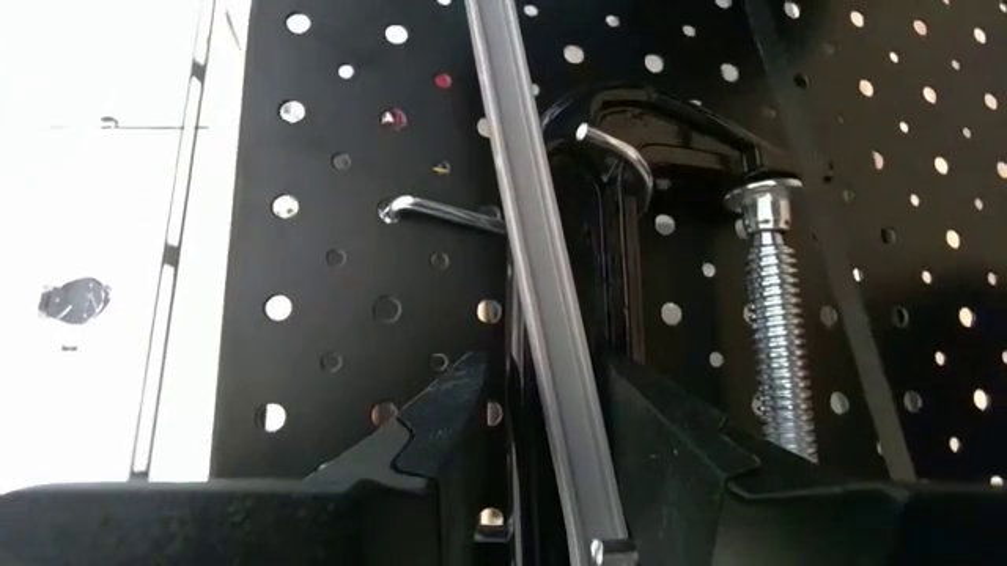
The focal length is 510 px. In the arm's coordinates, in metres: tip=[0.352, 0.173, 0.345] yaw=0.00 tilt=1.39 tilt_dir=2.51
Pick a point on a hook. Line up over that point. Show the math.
Hook: pixel (442, 213)
Spot straight below the gripper: (554, 376)
Offset right in the picture: about -0.013 m
Offset up in the picture: about 0.042 m
Picture right, in the arm's axes = (cos(yaw), sin(yaw)) = (cos(0.00), sin(0.00)) = (1.000, 0.000)
Picture up, in the arm's axes = (-sin(yaw), cos(yaw)) = (0.000, 1.000)
Move = offset right * picture right + offset up * picture up = -0.013 * (1.000, 0.000) + 0.042 * (0.000, 1.000) = (-0.013, 0.042) m
Target = tip + move = (0.352, 0.173) + (-0.013, 0.042) = (0.339, 0.215) m
Distance to move = sqrt((-0.013)^2 + 0.042^2) = 0.044 m
Already lined up (within 0.02 m)? 0.044 >= 0.02, so no
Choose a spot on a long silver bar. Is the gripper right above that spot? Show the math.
Long silver bar: pixel (527, 268)
Spot straight below the gripper: (554, 376)
Offset right in the picture: about 0.011 m (as if seen from straight overhead; perspective puts the point's pixel left of the landing spot)
Offset up in the picture: about 0.021 m
Picture right, in the arm's axes = (cos(yaw), sin(yaw)) = (cos(0.00), sin(0.00)) = (1.000, 0.000)
Picture up, in the arm's axes = (-sin(yaw), cos(yaw)) = (0.000, 1.000)
Move = offset right * picture right + offset up * picture up = 0.011 * (1.000, 0.000) + 0.021 * (0.000, 1.000) = (0.011, 0.021) m
Target = tip + move = (0.352, 0.173) + (0.011, 0.021) = (0.363, 0.194) m
Distance to move = sqrt(0.011^2 + 0.021^2) = 0.024 m
Lined up (within 0.02 m)? 0.024 >= 0.02, so no
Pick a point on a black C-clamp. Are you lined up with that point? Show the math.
Black C-clamp: pixel (671, 129)
Spot straight below the gripper: (554, 376)
Offset right in the picture: about 0.000 m
Offset up in the picture: about 0.065 m
Picture right, in the arm's axes = (cos(yaw), sin(yaw)) = (cos(0.00), sin(0.00)) = (1.000, 0.000)
Picture up, in the arm's axes = (-sin(yaw), cos(yaw)) = (0.000, 1.000)
Move = offset right * picture right + offset up * picture up = 0.000 * (1.000, 0.000) + 0.065 * (0.000, 1.000) = (0.000, 0.065) m
Target = tip + move = (0.352, 0.173) + (0.000, 0.065) = (0.352, 0.238) m
Distance to move = sqrt(0.000^2 + 0.065^2) = 0.065 m
Lined up (within 0.02 m)? 0.065 >= 0.02, so no
